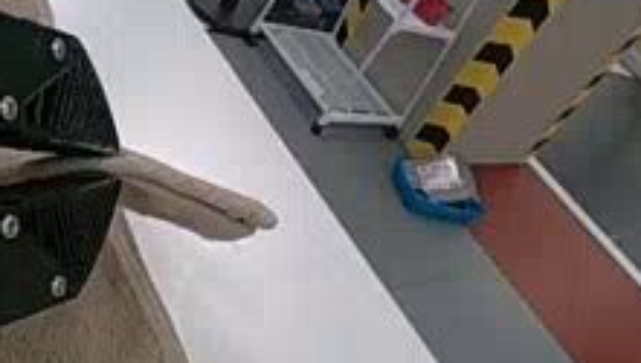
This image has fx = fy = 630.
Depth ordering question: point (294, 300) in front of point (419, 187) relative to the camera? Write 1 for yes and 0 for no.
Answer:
1
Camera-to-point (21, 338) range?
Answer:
0.27 m
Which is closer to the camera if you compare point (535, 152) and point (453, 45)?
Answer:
point (453, 45)
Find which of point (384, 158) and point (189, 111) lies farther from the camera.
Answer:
point (384, 158)
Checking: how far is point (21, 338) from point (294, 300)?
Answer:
0.16 m
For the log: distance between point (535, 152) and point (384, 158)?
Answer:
1.19 m
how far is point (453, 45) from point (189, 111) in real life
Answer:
1.92 m
